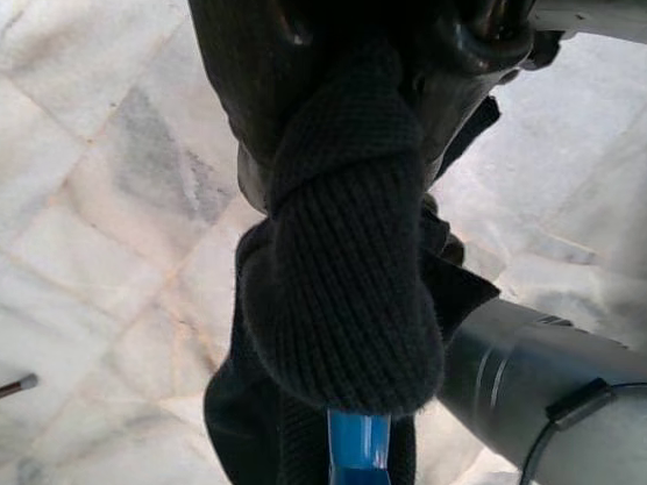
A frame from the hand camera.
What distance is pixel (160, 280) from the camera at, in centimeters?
82.9 centimeters
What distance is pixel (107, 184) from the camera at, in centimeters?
76.8 centimeters
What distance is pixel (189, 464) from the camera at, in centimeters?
97.7 centimeters
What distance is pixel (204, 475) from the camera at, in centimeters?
99.0 centimeters
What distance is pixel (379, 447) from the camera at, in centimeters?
8.3 centimeters
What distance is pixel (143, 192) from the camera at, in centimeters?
77.5 centimeters
